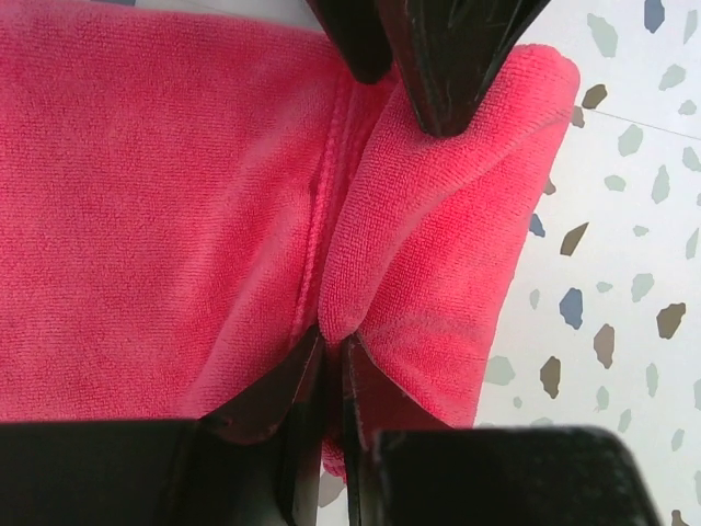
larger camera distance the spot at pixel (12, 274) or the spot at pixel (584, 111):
spot at pixel (584, 111)
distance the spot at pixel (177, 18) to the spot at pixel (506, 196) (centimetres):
11.9
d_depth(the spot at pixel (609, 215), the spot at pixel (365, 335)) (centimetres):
4.9
